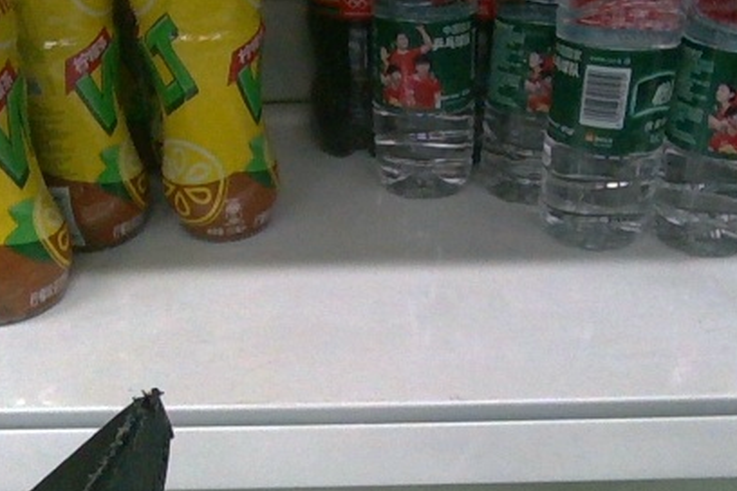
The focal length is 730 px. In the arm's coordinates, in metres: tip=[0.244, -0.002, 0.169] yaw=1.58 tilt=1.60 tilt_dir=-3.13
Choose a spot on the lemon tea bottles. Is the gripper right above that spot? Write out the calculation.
Lemon tea bottles: pixel (2, 83)
Spot straight below the gripper: below the image
Offset right in the image: about -0.173 m
Offset up in the image: about 0.224 m
Image right, in the arm's axes = (cos(yaw), sin(yaw)) = (cos(1.58), sin(1.58)) = (-0.009, 1.000)
Image up, in the arm's axes = (-sin(yaw), cos(yaw)) = (-1.000, -0.009)
Move = offset right * image right + offset up * image up = -0.173 * (-0.009, 1.000) + 0.224 * (-1.000, -0.009) = (-0.222, -0.175) m
New position = tip + move = (0.244, -0.002) + (-0.222, -0.175) = (0.022, -0.177) m
Length of the move = sqrt((-0.222)^2 + (-0.175)^2) = 0.283 m
Lined up (within 0.02 m)? 0.283 >= 0.02, so no
